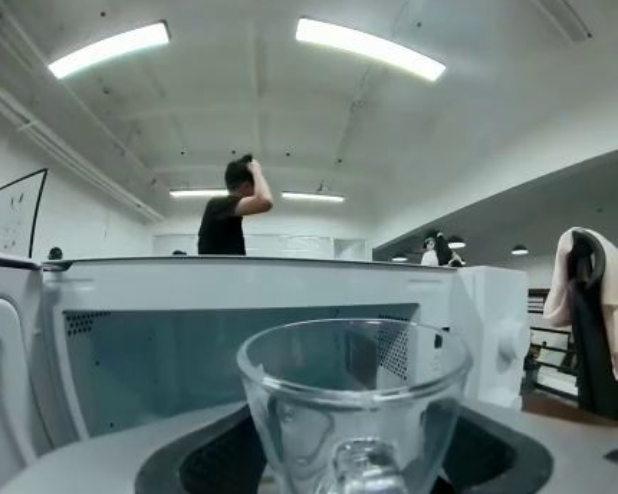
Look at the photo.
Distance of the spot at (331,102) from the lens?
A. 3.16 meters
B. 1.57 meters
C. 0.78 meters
A
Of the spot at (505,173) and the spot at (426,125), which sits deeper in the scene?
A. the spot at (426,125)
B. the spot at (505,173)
A
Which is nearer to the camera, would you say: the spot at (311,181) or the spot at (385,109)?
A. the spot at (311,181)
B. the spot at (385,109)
B
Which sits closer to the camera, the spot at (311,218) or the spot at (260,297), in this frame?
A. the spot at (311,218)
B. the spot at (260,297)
B
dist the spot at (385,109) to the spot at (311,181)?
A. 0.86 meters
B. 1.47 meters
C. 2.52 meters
C
